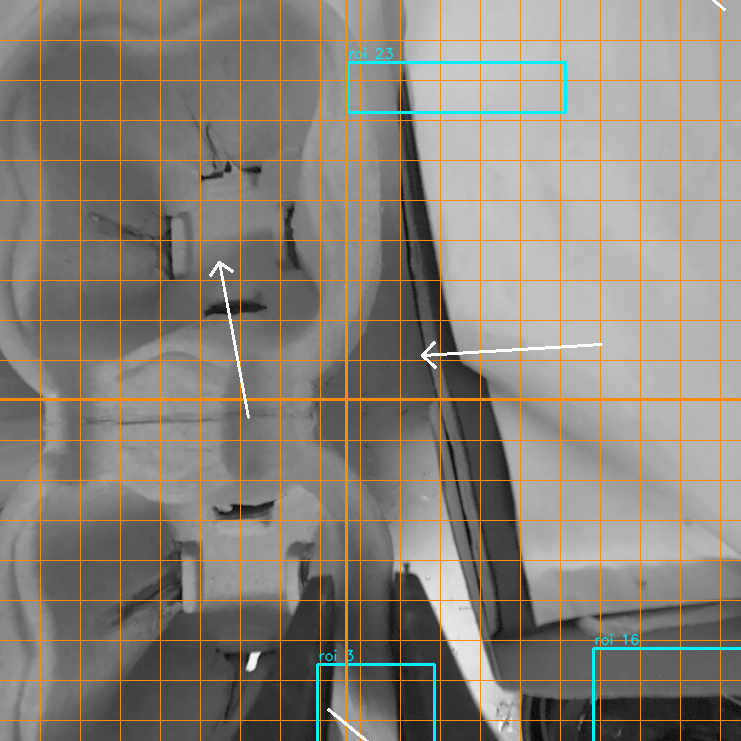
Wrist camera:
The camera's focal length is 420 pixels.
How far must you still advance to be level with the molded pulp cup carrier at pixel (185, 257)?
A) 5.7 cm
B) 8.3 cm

B

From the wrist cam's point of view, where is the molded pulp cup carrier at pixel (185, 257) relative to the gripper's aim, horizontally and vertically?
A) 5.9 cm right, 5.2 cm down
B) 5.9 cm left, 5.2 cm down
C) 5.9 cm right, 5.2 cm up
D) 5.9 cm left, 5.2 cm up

D

